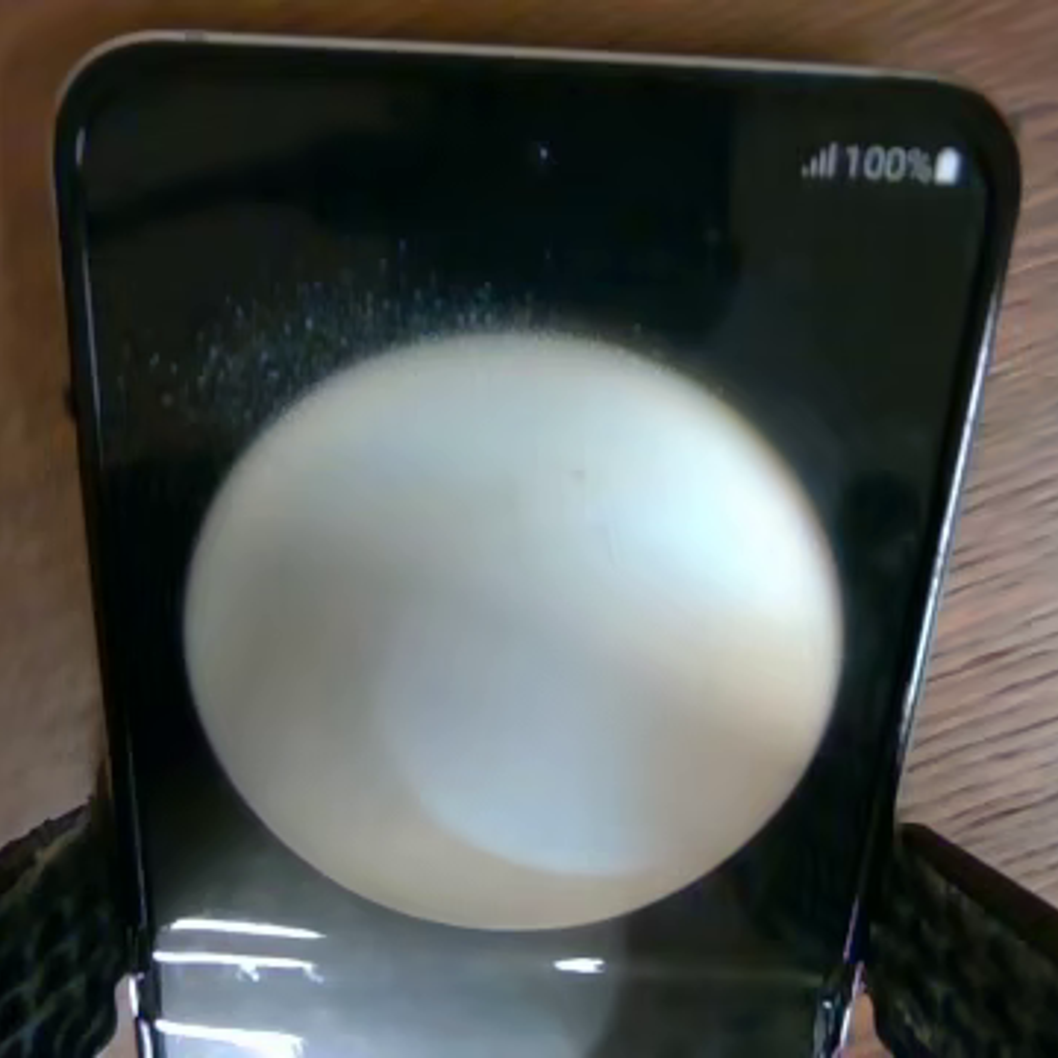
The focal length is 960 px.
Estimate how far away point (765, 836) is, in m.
0.09
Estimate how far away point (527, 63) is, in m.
0.07
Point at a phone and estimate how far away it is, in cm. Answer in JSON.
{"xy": [342, 201], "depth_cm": 7.2}
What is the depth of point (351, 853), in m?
0.09
